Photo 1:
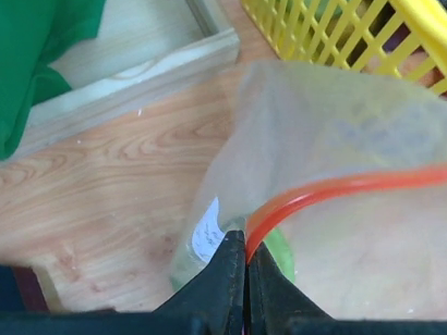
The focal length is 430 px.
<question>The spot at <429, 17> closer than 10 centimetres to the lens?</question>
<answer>nope</answer>
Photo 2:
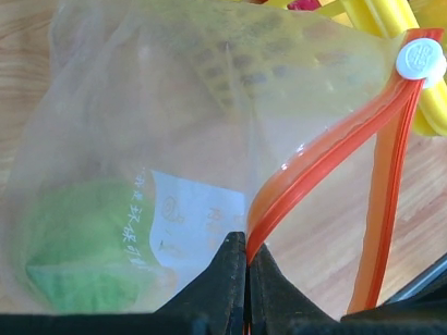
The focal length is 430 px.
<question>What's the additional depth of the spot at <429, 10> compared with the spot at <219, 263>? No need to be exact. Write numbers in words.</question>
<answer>twenty-six centimetres</answer>
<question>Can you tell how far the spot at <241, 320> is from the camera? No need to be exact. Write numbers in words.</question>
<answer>nine centimetres</answer>
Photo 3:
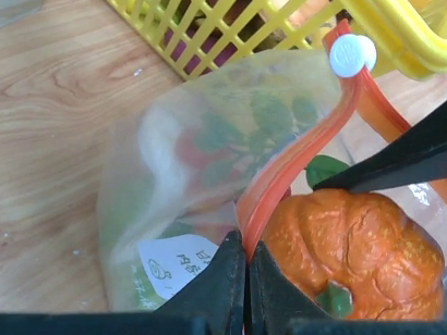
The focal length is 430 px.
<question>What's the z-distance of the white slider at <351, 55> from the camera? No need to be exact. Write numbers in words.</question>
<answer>sixteen centimetres</answer>
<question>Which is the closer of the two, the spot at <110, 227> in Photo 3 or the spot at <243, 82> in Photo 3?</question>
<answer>the spot at <243, 82> in Photo 3</answer>
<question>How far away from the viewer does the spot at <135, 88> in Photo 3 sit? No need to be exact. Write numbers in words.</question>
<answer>forty centimetres</answer>
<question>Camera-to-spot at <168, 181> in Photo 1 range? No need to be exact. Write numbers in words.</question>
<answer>forty-two centimetres</answer>
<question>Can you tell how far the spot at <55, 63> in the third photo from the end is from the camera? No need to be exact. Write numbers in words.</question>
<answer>forty-three centimetres</answer>
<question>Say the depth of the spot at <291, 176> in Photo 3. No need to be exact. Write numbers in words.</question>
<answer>thirteen centimetres</answer>
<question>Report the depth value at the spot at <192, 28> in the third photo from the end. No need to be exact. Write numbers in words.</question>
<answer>forty-five centimetres</answer>
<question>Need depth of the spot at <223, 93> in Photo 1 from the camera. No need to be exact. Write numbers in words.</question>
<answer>forty-five centimetres</answer>
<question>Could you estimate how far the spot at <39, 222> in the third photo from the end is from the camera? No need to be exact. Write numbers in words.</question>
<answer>forty centimetres</answer>
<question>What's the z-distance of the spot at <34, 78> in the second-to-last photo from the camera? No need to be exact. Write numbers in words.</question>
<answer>thirty-three centimetres</answer>
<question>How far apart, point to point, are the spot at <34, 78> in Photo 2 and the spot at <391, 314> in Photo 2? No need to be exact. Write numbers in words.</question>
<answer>thirty centimetres</answer>
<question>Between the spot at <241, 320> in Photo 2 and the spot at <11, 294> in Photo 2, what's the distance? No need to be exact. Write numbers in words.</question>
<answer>twenty-eight centimetres</answer>
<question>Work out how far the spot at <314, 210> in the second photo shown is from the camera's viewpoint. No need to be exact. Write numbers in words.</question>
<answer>forty-four centimetres</answer>
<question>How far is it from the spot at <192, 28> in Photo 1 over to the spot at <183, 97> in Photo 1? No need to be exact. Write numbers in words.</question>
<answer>eight centimetres</answer>
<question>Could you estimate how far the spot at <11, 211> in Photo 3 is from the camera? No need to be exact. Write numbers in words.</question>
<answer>thirty-three centimetres</answer>
